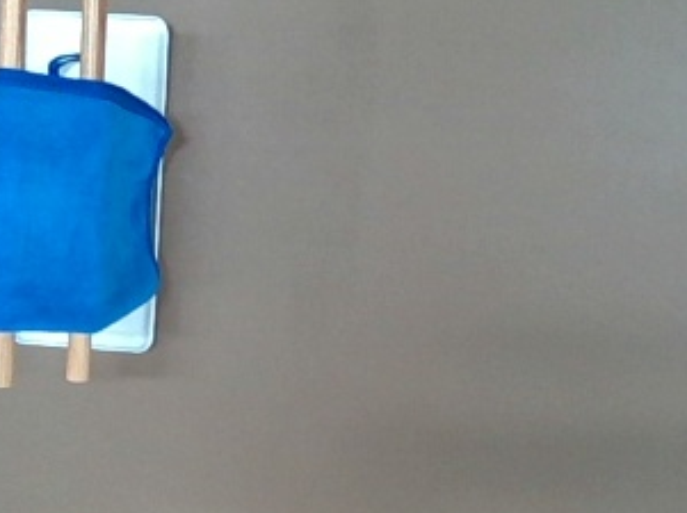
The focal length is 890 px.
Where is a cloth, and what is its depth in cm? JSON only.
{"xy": [78, 144], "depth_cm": 52.6}
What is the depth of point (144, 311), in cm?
65.0
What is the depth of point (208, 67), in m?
0.632
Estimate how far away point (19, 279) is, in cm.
52.1
